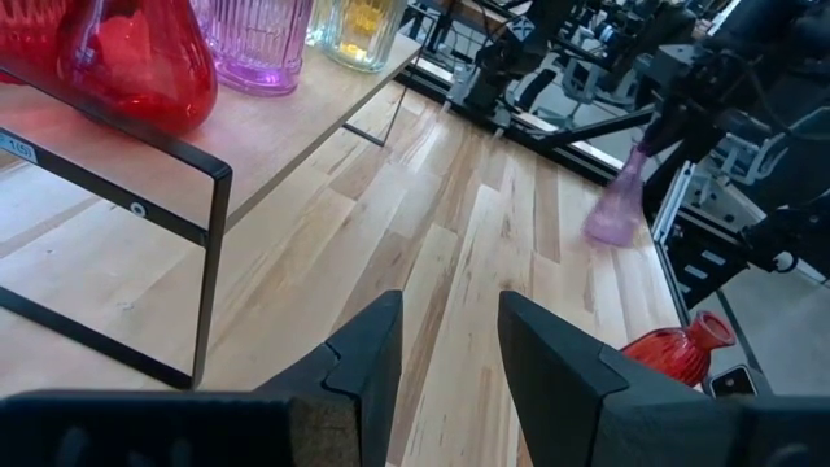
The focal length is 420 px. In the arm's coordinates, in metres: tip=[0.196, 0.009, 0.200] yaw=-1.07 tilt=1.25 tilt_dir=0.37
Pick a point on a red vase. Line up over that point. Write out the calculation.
Red vase: pixel (672, 349)
Going straight down, the gripper lands: below the image
Error right in the image ≈ 0.305 m
Error up in the image ≈ 0.164 m
Image right, in the arm's axes = (cos(yaw), sin(yaw)) = (cos(-1.07), sin(-1.07)) = (0.480, -0.877)
Image up, in the arm's axes = (-sin(yaw), cos(yaw)) = (0.877, 0.480)
Move = error right · image right + error up · image up = 0.305 · (0.480, -0.877) + 0.164 · (0.877, 0.480) = (0.290, -0.189) m
Goal = tip + move = (0.196, 0.009) + (0.290, -0.189) = (0.486, -0.180) m
Length of the move = √(0.290² + (-0.189)²) = 0.346 m
Lined up already (within 0.02 m)? 0.346 ≥ 0.02, so no
